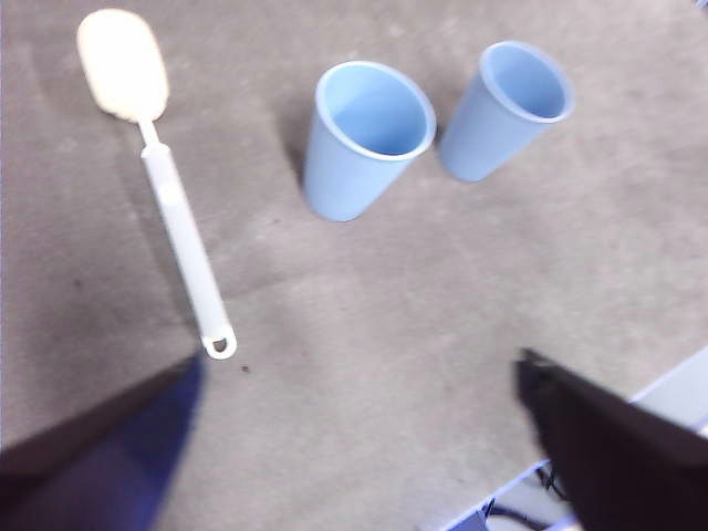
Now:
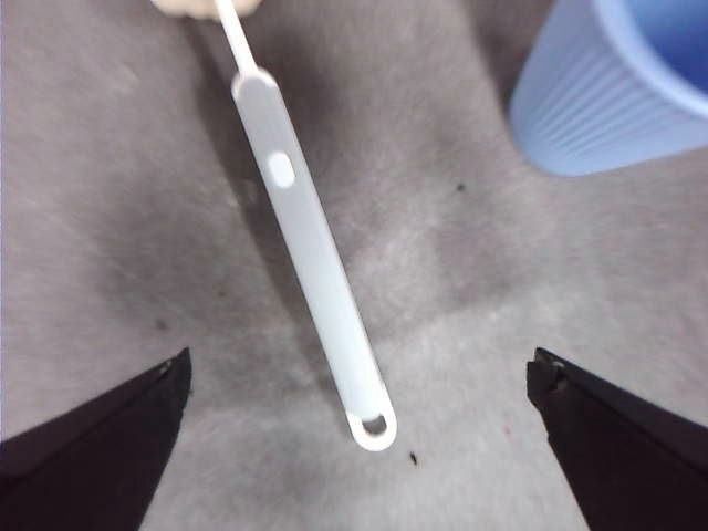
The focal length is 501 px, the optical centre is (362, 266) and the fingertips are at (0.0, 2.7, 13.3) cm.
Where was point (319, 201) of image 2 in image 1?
[191, 216]
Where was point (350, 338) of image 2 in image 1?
[207, 289]
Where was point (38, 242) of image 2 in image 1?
out of view
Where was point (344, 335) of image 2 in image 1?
[204, 287]
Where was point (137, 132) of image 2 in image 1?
[74, 173]
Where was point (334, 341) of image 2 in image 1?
[196, 289]
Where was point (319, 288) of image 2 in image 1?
[189, 258]
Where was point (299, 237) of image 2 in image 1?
[178, 231]
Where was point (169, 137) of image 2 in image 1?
[95, 178]
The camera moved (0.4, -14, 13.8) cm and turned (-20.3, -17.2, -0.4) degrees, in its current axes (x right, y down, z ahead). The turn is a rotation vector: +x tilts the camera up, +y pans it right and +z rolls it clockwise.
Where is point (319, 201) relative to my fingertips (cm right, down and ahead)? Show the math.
Match in image 1: (191, 216)
Lens distortion: small
Without the rotation = (191, 216) rotated by (20.3, 17.2, 0.4) degrees = (341, 28)
Disparity in y = 28 - 201 = -173 px
Pixels from centre = 28 - 266 = -238 px
Depth = (focal length × move down - pixels from centre × move ahead) / disparity = (501 × (-14) - (-238) × 13.8) / (-173) = (-7014 - (-3284.4)) / (-173) = -3729.6 / (-173) = 21.6 cm
Right of the camera = (x - centre x) × depth / focal length = (319 - 362) × 21.6 / 501 = -1.9 cm
Down from the camera = (y - centre y) × depth / focal length = (201 - 266) × 21.6 / 501 = -2.8 cm
Offset = (right, down, depth) - fingertips = (-1.9, -2.8, 21.6) - (0.0, 2.7, 13.3) = (-1.9, -5.5, 8.3) cm
Between the fingers? no
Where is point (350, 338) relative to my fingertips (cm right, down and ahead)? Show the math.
Match in image 1: (207, 289)
Lens distortion: small
Without the rotation = (207, 289) rotated by (20.3, 17.2, 0.4) degrees = (361, 108)
Disparity in y = 108 - 338 = -230 px
Pixels from centre = 108 - 266 = -158 px
Depth = (focal length × move down - pixels from centre × move ahead) / disparity = (501 × (-14) - (-158) × 13.8) / (-230) = (-7014 - (-2180.4)) / (-230) = -4833.6 / (-230) = 21.0 cm
Right of the camera = (x - centre x) × depth / focal length = (350 - 362) × 21.0 / 501 = -0.5 cm
Down from the camera = (y - centre y) × depth / focal length = (338 - 266) × 21.0 / 501 = 3.0 cm
Offset = (right, down, depth) - fingertips = (-0.5, 3.0, 21.0) - (0.0, 2.7, 13.3) = (-0.5, 0.3, 7.7) cm
Between the fingers? no
